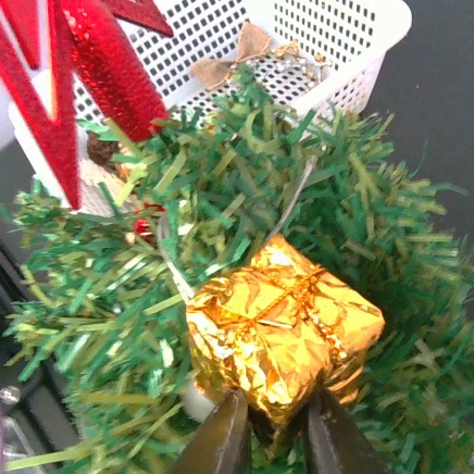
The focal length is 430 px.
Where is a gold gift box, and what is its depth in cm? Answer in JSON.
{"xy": [281, 331], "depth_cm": 8.3}
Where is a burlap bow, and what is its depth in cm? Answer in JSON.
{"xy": [212, 71], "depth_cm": 52.4}
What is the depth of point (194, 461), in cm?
6.2
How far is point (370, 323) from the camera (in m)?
0.086
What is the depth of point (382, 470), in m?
0.062
